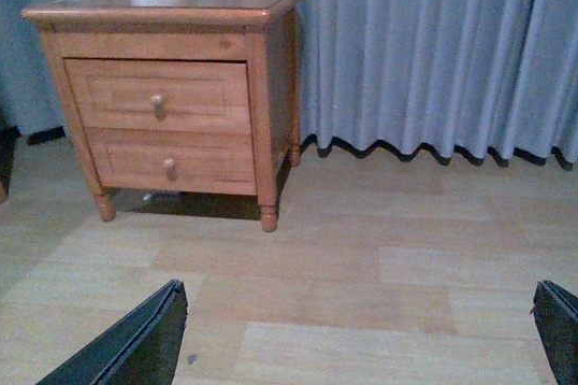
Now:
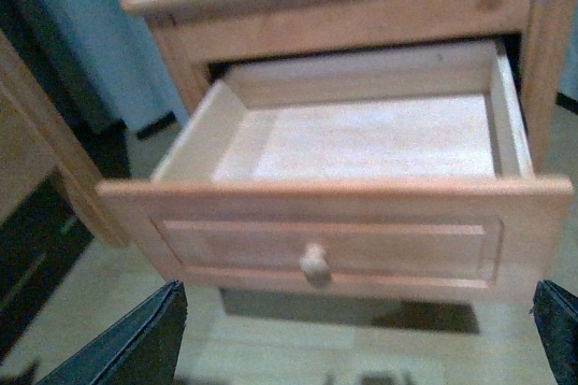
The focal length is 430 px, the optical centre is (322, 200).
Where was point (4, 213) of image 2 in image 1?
out of view
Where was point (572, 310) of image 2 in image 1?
on the gripper
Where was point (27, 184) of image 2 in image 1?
out of view
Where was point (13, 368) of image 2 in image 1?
out of view
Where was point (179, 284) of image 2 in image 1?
on the gripper
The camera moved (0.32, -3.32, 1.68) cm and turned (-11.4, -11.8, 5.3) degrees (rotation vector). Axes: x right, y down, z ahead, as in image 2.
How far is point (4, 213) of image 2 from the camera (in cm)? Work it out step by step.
In image 1: out of view, so can't triangulate
Estimated depth ≈ 64.7 cm
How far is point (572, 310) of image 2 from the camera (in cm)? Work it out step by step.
In image 1: it moves with the camera, so can't triangulate
Estimated depth ≈ 8.8 cm
